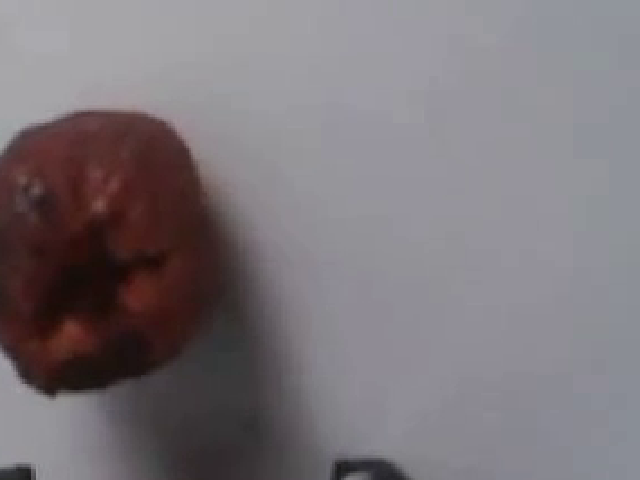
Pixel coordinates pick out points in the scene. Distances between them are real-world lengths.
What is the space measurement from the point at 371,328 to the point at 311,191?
0.016 m

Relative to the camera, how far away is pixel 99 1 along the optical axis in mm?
108

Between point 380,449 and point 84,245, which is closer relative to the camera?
point 84,245

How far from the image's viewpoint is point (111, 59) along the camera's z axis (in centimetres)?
11.0

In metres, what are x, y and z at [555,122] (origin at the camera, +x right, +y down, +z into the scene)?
(0.021, -0.011, 0.104)

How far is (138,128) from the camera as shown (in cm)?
9.7

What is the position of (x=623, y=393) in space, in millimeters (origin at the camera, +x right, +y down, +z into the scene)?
(29, 15, 112)

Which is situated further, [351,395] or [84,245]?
[351,395]

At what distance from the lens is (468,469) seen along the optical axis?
0.118 metres

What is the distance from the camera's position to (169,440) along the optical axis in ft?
0.407

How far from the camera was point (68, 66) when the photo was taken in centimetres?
11.1

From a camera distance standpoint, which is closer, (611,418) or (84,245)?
(84,245)

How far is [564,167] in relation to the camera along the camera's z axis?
105mm

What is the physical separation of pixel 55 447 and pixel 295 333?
1.35 inches

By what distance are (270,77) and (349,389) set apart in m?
0.034

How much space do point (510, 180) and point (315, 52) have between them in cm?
2.2

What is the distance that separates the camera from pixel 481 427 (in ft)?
0.380

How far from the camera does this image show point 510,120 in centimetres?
10.5

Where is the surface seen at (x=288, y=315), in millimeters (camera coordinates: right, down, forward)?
(-3, 8, 116)

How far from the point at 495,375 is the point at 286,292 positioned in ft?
0.073

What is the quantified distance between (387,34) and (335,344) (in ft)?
0.106
